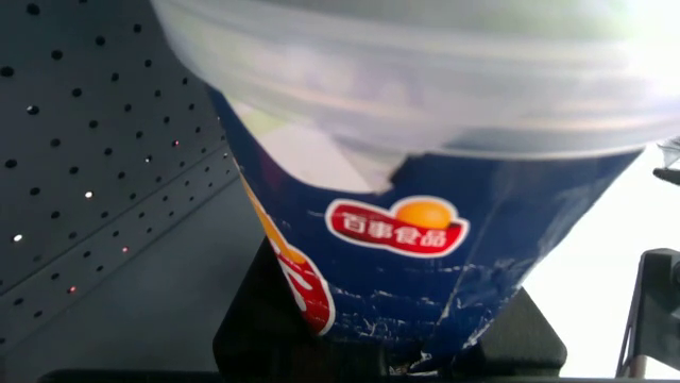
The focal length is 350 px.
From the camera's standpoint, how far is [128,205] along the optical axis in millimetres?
280

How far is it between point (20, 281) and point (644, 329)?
63.3cm

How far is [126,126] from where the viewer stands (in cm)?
24.7

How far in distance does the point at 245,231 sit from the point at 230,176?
6.9 centimetres

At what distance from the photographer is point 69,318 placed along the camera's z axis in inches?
10.75

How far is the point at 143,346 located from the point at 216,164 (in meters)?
0.173

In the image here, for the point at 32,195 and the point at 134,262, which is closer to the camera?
the point at 32,195

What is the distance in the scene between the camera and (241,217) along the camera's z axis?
36.6cm

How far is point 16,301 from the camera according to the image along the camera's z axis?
0.786ft

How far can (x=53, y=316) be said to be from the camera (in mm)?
269

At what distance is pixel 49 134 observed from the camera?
0.205 m

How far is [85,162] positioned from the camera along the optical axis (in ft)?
0.762

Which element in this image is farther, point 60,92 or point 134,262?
point 134,262

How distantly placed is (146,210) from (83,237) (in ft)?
0.171

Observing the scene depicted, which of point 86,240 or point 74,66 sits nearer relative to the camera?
point 74,66

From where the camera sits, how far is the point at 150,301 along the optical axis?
293 millimetres

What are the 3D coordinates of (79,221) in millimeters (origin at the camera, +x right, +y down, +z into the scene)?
(-186, 17, 248)

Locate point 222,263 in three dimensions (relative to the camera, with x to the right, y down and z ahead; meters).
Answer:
(-0.110, 0.061, 0.328)

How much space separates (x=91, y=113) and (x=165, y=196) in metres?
0.109

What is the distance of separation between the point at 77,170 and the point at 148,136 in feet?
0.176

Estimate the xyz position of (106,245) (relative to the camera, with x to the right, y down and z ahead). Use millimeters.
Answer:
(-188, 38, 280)
